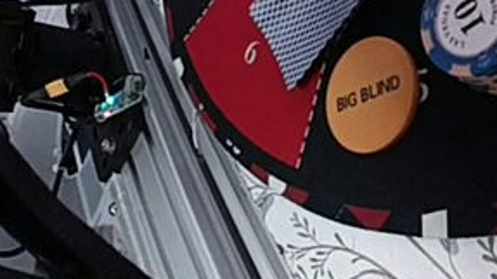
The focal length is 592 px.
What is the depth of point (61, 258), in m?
0.10
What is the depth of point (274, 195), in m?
0.29
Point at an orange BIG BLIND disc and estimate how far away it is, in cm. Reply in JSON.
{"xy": [374, 96], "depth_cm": 23.9}
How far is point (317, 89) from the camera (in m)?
0.27
